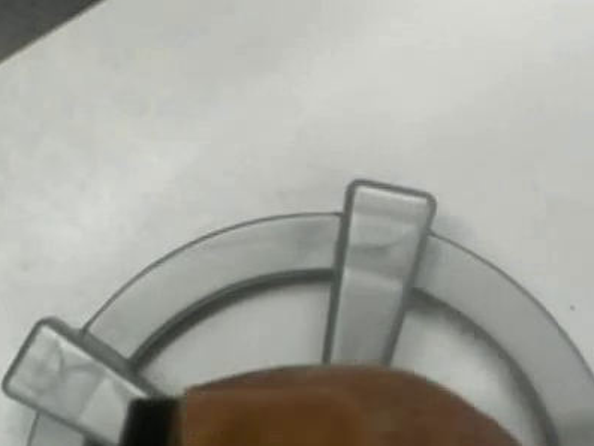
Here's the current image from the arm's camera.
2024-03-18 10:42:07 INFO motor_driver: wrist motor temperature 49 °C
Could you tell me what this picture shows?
A grey, see-through ring with flat bars across it lies on a white surface, with a blurry orange-brown object at the bottom edge.
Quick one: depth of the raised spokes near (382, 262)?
The range from the camera to the raised spokes near (382, 262) is 228 mm.
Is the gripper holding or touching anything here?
I can't tell, because the gripper's contact with anything isn't clearly visible.
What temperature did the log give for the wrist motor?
The log gave a wrist motor temperature of 49 °C.
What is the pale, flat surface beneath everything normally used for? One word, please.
Support
